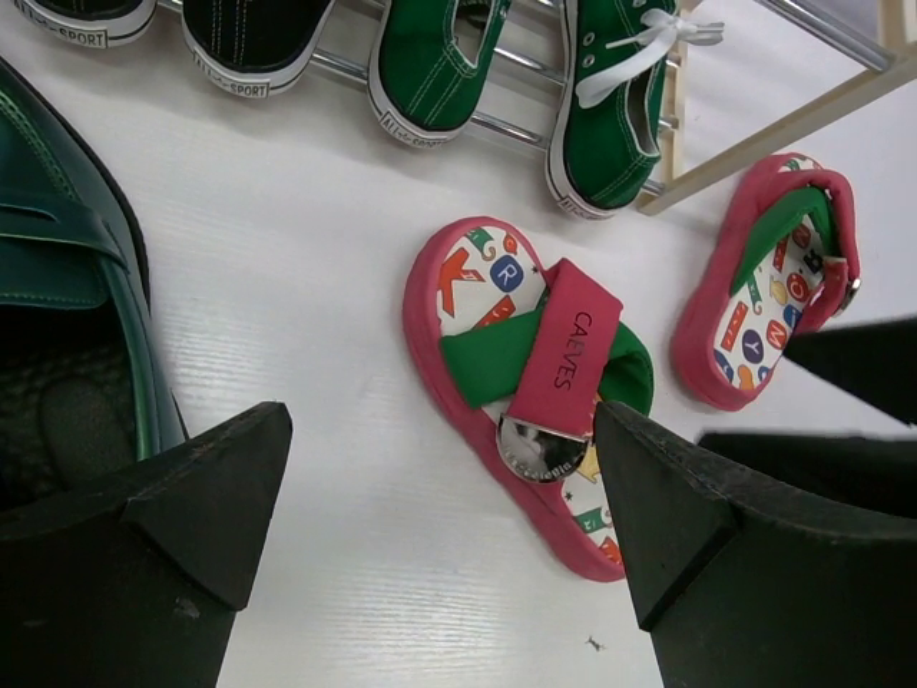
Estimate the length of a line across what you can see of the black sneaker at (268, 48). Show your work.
True span ~ 6.2 cm
Edges: (191, 48), (314, 48)
Span in the image = 314 - 191 = 123 px
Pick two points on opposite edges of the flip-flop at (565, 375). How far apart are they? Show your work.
True span ~ 11.7 cm
Edges: (475, 448), (626, 328)
Span in the image = sqrt((626 - 475)**2 + (448 - 328)**2) = 193 px
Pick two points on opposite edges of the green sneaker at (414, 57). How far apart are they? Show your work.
True span ~ 6.6 cm
Edges: (375, 44), (483, 80)
Span in the image = sqrt((483 - 375)**2 + (80 - 44)**2) = 114 px
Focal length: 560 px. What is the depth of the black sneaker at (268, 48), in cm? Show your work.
Depth = focal length * true span / span in the image = 560 * 6.2 / 123 = 28.2 cm
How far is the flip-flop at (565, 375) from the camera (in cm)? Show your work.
Depth = focal length * true span / span in the image = 560 * 11.7 / 193 = 33.9 cm
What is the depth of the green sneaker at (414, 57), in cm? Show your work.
Depth = focal length * true span / span in the image = 560 * 6.6 / 114 = 32.4 cm
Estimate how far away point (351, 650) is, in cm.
31.8
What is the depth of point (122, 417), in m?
0.260
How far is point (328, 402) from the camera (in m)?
0.332
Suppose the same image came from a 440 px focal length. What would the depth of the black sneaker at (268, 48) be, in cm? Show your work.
Depth = focal length * true span / span in the image = 440 * 6.2 / 123 = 22.2 cm
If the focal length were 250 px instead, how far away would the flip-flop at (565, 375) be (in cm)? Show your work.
Depth = focal length * true span / span in the image = 250 * 11.7 / 193 = 15.2 cm
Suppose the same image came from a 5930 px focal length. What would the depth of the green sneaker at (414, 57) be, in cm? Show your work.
Depth = focal length * true span / span in the image = 5930 * 6.6 / 114 = 343.3 cm
